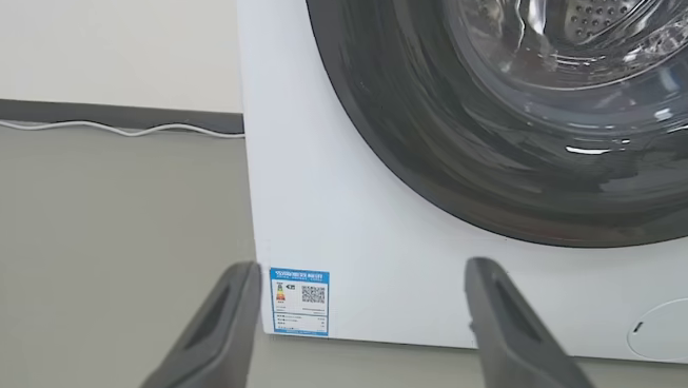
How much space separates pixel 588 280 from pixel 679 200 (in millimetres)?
125

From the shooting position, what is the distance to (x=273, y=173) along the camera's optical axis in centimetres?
48.5

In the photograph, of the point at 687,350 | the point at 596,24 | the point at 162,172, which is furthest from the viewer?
the point at 162,172

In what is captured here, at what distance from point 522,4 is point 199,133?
0.767 meters

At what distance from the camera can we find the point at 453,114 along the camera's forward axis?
41.9 centimetres

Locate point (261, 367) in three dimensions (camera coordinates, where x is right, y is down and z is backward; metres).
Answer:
(-0.093, 0.195, -0.570)

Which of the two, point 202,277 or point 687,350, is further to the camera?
point 202,277

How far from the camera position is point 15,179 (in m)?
0.850

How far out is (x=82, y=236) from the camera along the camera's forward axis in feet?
2.439

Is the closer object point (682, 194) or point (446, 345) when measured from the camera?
point (682, 194)

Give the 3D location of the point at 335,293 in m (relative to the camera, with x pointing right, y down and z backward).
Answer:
(-0.009, 0.109, -0.558)

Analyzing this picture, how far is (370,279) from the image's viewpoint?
543 millimetres

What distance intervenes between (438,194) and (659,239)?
201 millimetres

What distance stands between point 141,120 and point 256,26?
66.0 cm

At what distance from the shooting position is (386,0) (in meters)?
0.373

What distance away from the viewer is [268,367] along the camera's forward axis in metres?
0.575

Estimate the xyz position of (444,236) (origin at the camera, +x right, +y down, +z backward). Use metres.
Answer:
(0.098, 0.042, -0.501)

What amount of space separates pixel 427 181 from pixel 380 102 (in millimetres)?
80

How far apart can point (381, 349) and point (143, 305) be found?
30.0cm

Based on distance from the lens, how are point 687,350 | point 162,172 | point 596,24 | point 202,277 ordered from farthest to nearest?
1. point 162,172
2. point 202,277
3. point 687,350
4. point 596,24

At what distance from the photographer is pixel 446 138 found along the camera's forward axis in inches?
16.76

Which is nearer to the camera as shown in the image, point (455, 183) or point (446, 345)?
point (455, 183)

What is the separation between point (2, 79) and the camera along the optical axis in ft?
3.117
